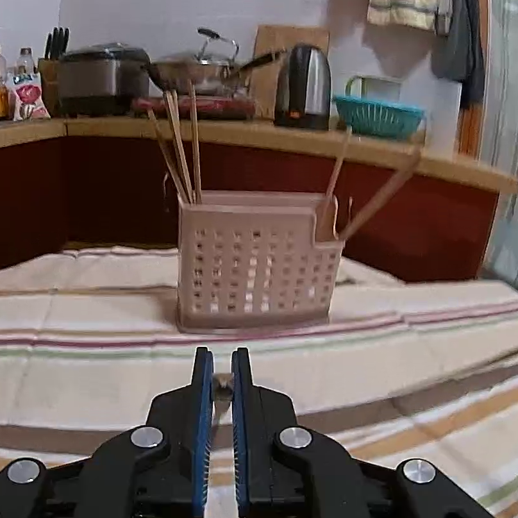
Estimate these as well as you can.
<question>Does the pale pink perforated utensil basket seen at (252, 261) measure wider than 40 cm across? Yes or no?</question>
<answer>no</answer>
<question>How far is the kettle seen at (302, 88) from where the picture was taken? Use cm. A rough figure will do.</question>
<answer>It's roughly 90 cm from the lens.</answer>
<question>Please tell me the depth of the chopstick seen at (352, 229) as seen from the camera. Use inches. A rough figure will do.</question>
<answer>17 in or so.</answer>
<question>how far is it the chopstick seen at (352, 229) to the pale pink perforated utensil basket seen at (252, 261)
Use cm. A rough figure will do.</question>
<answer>Somewhere around 12 cm.</answer>
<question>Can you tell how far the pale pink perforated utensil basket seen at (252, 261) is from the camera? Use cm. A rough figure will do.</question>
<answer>It's 42 cm away.</answer>
